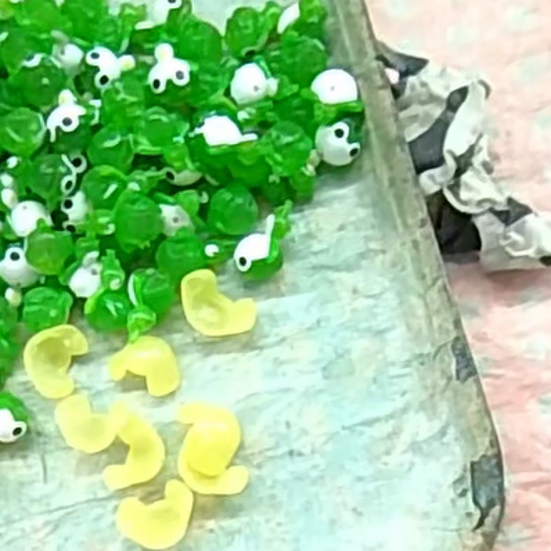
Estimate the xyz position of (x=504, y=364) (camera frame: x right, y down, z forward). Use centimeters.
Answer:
(7.3, 2.9, 28.2)

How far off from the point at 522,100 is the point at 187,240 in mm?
124

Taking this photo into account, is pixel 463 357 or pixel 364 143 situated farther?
pixel 364 143

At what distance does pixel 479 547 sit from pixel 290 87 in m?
0.155

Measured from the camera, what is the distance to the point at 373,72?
0.292 meters

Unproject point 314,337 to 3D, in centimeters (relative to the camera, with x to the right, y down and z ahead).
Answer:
(1.3, 2.0, 28.2)

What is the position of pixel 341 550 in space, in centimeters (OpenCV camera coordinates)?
(2.0, 8.4, 25.9)

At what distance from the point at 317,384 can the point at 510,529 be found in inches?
2.91

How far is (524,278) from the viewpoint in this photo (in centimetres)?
29.1

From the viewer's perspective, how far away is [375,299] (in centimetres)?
28.4

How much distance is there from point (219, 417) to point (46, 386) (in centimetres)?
5.9

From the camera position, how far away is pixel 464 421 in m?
0.257

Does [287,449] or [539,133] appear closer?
[287,449]

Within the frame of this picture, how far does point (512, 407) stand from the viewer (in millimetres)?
278

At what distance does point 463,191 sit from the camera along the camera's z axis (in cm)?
27.7

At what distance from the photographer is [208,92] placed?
0.298 metres

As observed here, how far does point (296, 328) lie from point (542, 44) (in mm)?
131

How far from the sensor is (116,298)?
10.90 inches

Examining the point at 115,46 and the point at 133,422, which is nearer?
the point at 133,422

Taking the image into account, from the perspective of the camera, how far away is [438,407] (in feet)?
0.870

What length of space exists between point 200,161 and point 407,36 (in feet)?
0.301
